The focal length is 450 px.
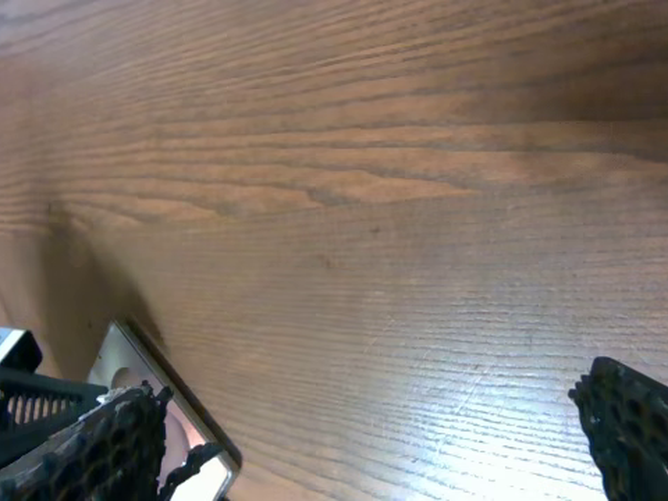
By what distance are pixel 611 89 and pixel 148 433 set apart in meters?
0.225

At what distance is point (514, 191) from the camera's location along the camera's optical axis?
221 mm

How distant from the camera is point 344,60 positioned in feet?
0.903

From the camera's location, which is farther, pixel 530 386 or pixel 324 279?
pixel 324 279

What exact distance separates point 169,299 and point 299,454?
0.154 metres

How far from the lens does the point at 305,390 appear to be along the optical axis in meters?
0.283

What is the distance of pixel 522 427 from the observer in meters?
0.215

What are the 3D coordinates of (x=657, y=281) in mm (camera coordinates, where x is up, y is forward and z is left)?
(-14, 188, -141)

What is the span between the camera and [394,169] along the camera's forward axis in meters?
0.256

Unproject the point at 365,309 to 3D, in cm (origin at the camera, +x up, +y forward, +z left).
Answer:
(-3.4, 26.3, -1.9)

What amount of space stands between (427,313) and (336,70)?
15.8 cm

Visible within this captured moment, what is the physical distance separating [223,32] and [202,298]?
0.636 ft

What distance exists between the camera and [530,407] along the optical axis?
0.214 meters

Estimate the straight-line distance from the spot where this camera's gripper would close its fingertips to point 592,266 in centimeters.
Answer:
15.9

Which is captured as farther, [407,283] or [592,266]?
[407,283]

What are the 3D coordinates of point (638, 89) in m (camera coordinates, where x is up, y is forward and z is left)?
(0.072, 0.194, -0.136)

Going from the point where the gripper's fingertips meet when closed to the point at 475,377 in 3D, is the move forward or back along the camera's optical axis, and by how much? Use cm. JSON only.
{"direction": "forward", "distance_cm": 13.3}

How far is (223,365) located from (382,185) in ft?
0.554

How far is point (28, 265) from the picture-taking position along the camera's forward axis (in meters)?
0.463

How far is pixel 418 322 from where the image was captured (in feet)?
0.804

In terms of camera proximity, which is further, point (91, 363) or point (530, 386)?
point (91, 363)

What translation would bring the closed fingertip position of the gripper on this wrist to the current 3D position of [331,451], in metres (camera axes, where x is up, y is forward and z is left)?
(-0.087, 0.177, 0.005)

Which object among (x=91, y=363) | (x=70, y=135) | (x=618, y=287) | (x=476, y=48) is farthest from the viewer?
(x=70, y=135)

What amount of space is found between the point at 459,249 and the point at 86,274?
13.19 inches

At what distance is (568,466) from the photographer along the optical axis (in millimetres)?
204

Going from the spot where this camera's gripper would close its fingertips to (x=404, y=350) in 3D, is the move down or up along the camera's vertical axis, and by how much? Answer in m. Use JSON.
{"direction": "down", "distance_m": 0.021}

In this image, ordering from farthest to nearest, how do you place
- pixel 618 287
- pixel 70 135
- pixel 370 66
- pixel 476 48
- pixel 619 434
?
pixel 70 135 > pixel 370 66 > pixel 476 48 > pixel 618 287 > pixel 619 434
